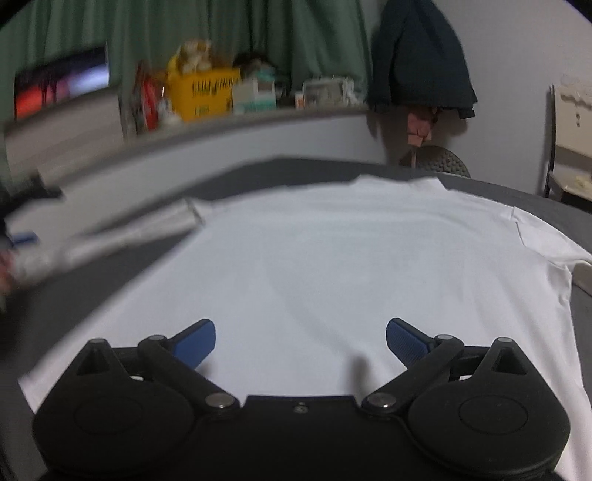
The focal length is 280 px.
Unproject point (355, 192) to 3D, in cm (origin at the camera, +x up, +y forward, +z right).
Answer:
(11.2, 46.6, 9.7)

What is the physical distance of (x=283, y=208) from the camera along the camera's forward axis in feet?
1.417

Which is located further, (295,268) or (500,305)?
(295,268)

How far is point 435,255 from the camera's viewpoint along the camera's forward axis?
0.939ft

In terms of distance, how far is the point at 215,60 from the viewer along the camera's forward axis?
0.938 meters

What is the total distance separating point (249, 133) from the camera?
759mm

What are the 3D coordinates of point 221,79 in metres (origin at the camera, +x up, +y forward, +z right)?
(0.767, 0.982, -0.337)

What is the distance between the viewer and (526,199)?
438 mm

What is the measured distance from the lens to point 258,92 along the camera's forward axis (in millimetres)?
1021

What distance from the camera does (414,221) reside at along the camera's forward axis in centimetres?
36.3

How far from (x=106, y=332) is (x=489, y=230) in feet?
1.575

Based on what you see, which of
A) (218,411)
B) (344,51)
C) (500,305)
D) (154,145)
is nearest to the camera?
(218,411)

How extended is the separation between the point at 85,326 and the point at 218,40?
5.203 feet

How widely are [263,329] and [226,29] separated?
1.693 m

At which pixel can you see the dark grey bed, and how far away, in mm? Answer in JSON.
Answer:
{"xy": [80, 293], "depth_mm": 276}

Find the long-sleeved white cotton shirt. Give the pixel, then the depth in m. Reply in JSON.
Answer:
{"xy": [370, 266], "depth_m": 0.280}

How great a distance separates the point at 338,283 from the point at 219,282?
0.121 meters

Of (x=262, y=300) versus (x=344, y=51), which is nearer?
(x=262, y=300)

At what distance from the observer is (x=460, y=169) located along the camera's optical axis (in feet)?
4.715
